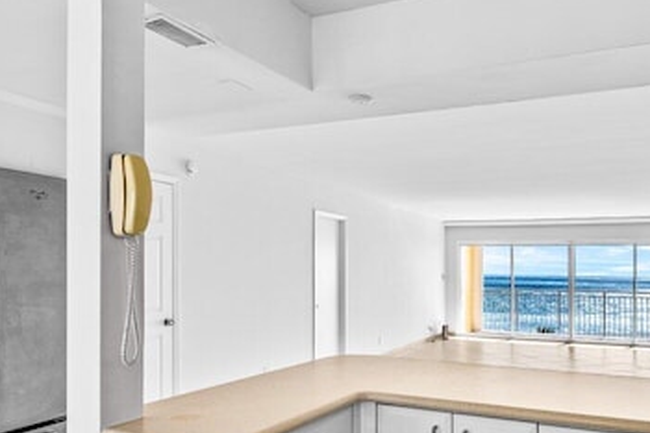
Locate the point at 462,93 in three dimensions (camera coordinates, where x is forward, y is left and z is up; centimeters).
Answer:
(263, -62, 54)

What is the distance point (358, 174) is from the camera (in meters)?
6.17

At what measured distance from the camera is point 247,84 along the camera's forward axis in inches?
107

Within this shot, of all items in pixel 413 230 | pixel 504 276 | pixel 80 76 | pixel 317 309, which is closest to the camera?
pixel 80 76

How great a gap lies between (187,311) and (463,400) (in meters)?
2.88

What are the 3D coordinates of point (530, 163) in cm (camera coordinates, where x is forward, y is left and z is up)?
(534, -192, 49)

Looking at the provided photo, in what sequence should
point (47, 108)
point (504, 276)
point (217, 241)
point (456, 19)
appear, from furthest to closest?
point (504, 276), point (217, 241), point (47, 108), point (456, 19)

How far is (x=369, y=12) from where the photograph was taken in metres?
2.59

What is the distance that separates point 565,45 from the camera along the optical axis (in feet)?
6.95

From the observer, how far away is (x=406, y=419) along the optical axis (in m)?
1.98

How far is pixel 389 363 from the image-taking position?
2712 mm

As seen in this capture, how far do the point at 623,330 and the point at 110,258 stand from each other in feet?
35.9

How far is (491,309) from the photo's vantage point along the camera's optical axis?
11.6 metres

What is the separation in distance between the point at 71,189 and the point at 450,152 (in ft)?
11.9

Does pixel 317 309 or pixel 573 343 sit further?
pixel 573 343

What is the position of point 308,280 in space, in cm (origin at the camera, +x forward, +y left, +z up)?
(611, 15, -68)

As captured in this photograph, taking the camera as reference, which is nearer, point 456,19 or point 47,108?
point 456,19

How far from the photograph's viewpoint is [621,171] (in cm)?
557

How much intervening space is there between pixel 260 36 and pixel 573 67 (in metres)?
1.22

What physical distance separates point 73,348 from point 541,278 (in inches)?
416

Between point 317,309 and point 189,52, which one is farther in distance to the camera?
point 317,309

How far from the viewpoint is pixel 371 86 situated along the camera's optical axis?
2604mm

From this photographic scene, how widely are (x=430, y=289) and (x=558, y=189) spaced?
13.3 ft
